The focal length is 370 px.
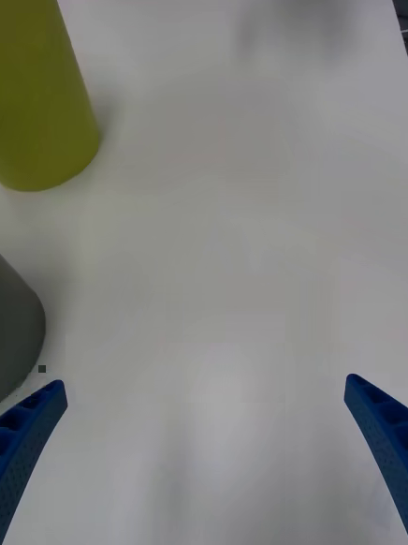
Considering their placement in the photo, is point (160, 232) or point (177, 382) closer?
point (177, 382)

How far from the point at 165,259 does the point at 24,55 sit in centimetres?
23.3

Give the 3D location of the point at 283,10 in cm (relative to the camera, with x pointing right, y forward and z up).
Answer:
(13.0, 61.0, 42.9)

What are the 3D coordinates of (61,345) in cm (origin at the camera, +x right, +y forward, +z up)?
(-14.5, 37.3, -7.4)

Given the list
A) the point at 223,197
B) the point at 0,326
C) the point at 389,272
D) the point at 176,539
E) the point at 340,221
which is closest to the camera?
the point at 176,539

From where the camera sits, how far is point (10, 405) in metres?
0.349

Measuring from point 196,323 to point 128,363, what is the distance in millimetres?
76

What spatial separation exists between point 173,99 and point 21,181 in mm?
240

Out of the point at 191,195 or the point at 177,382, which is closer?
the point at 177,382

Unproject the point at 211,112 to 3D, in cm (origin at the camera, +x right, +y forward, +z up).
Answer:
(1.0, 51.3, 22.0)

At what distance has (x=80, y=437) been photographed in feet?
1.073

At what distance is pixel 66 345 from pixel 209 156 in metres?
0.283

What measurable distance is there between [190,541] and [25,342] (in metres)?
0.224

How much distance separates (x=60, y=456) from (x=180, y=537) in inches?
4.92

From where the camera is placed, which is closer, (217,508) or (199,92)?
(217,508)

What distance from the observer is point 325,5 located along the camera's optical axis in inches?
23.75

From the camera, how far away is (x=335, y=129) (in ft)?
1.544

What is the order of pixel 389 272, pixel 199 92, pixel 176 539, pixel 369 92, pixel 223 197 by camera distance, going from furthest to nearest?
pixel 199 92, pixel 369 92, pixel 223 197, pixel 389 272, pixel 176 539

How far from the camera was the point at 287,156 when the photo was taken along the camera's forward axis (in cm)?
45.8

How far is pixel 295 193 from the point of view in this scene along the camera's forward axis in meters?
0.430

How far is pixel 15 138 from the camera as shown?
40.5cm

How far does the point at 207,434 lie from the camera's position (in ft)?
1.034

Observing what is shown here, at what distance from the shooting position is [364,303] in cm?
35.5
